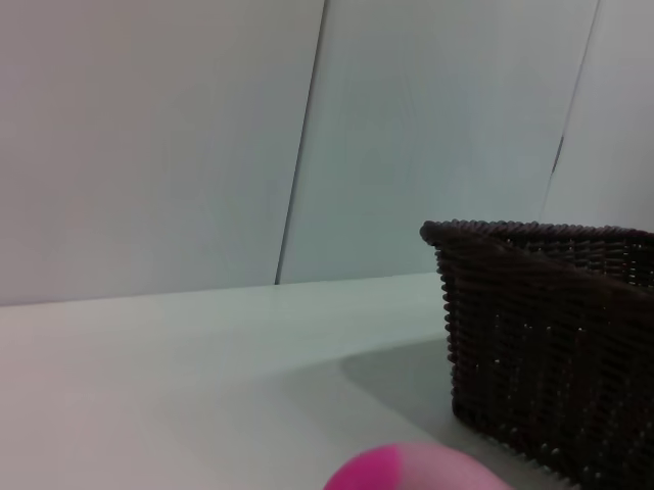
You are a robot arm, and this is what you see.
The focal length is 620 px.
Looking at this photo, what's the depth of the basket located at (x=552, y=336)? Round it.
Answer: 36 cm
